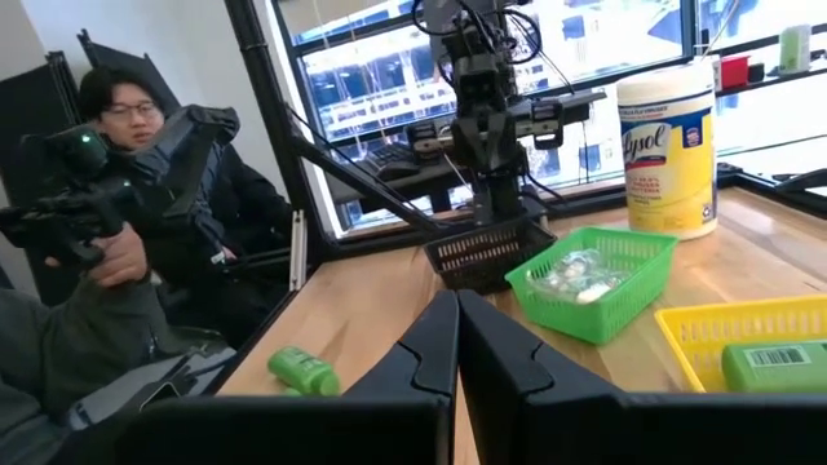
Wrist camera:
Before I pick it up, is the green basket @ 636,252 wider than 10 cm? yep
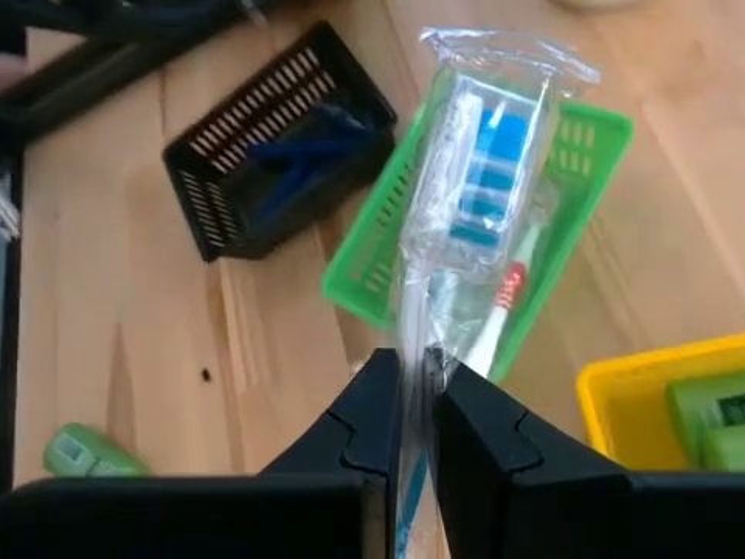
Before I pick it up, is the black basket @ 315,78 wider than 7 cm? yep
